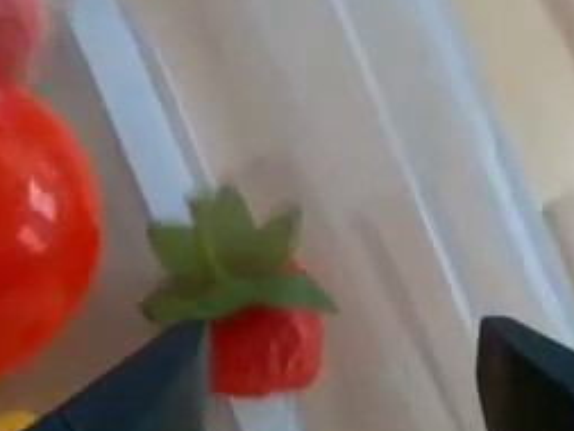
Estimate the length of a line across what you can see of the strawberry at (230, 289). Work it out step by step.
Actual size ≈ 4.7 cm
Edge pixels: (195, 198), (270, 393)
Size in pixels = √((270 − 195)² + (393 − 198)²) = 209 px
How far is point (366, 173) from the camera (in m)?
0.187
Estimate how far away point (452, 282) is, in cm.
19.0
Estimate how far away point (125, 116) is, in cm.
16.9
